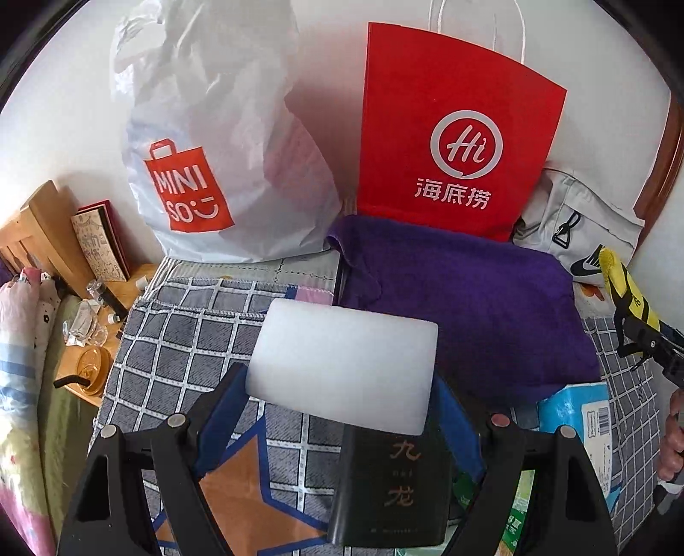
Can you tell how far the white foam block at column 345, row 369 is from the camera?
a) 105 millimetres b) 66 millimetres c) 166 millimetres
a
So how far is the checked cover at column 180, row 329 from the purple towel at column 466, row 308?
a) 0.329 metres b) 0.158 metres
a
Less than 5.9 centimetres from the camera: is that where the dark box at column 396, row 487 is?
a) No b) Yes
a
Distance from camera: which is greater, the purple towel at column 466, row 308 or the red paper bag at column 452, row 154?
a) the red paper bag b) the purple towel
b
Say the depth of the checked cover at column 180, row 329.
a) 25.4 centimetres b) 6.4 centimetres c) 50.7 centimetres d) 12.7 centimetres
a
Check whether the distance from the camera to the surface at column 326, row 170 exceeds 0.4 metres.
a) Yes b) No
b
